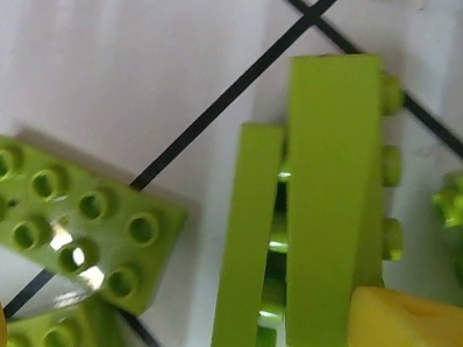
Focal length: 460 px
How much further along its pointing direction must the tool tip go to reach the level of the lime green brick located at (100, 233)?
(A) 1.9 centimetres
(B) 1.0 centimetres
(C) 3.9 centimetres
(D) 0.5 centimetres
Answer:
(C) 3.9 centimetres
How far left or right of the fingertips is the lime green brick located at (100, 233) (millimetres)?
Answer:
left 20 millimetres
